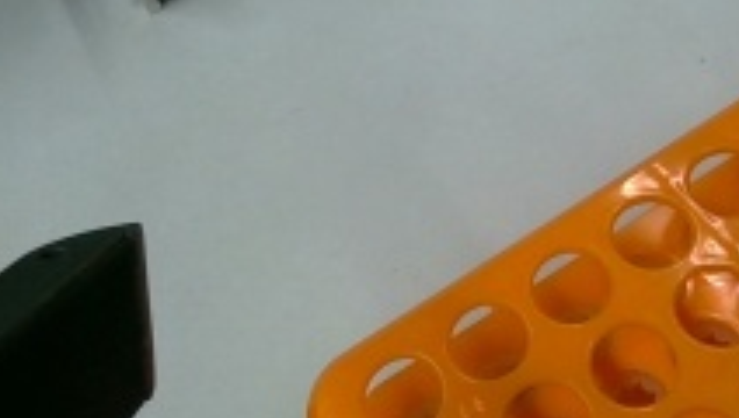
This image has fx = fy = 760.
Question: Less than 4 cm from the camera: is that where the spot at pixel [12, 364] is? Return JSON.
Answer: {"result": false}

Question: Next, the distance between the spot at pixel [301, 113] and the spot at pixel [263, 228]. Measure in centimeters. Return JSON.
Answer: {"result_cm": 5.0}

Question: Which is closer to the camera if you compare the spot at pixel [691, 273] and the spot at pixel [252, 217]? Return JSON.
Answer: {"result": "spot at pixel [691, 273]"}

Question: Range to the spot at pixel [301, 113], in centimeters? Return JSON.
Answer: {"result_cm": 28.8}

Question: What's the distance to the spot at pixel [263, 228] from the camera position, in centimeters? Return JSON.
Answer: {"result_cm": 26.5}

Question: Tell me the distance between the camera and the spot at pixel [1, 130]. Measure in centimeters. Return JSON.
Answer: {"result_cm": 33.0}

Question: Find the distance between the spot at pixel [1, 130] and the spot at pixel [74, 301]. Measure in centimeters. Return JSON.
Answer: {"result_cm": 28.2}

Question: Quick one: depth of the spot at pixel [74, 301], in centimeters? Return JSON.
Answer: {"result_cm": 8.0}

